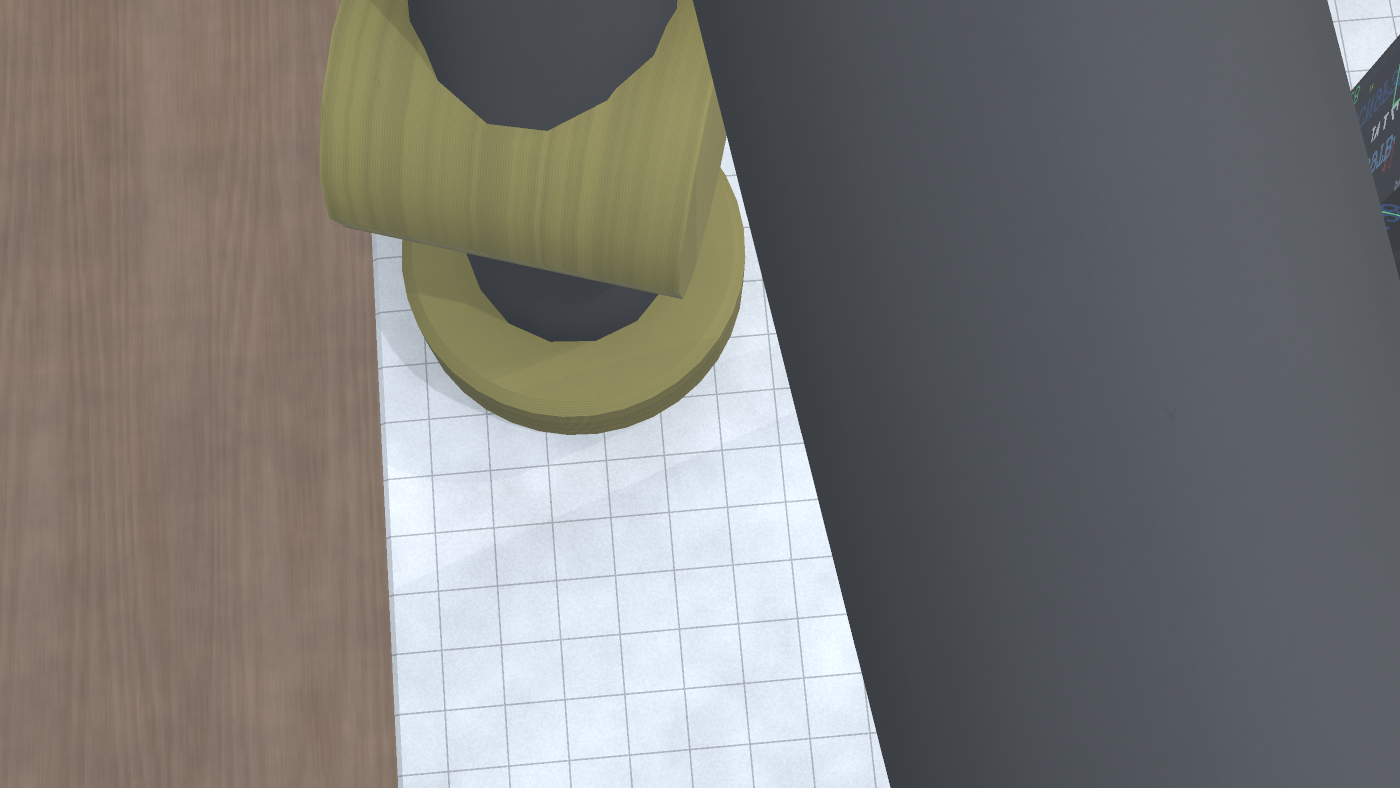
Q1. In the actual world, pixel 311,167 is how far from pixel 476,498?
(a) 1038 millimetres (b) 1846 millimetres
A1. (a) 1038 millimetres

Q2. From the camera, how far is pixel 1295,525?
(a) 173 millimetres (b) 83 millimetres
A2. (a) 173 millimetres

Q3. Could you estimate how far pixel 476,498 is from the camera?
(a) 619 millimetres (b) 287 millimetres (c) 133 millimetres
A3. (a) 619 millimetres

Q4. For this photo, is pixel 311,167 or pixel 879,606 closer to the camera?
(a) pixel 311,167 (b) pixel 879,606
A4. (b) pixel 879,606

Q5. dist pixel 1276,558 to pixel 1295,525?
A5. 4 millimetres

Q6. Estimate the true distance between pixel 879,606 and pixel 1290,255.
(a) 19 millimetres (b) 39 millimetres (c) 55 millimetres (d) 27 millimetres
A6. (c) 55 millimetres

